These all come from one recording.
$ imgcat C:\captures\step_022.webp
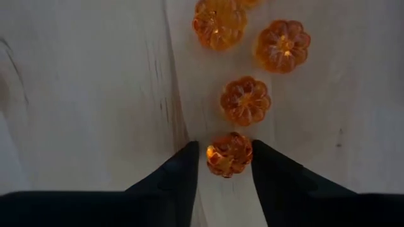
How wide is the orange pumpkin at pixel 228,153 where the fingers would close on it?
about 0.9 in
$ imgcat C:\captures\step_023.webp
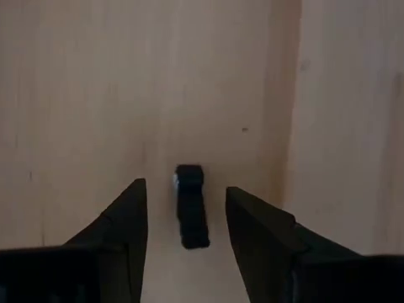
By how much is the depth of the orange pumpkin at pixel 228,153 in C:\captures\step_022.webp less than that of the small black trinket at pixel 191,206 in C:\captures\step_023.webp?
1.0 in
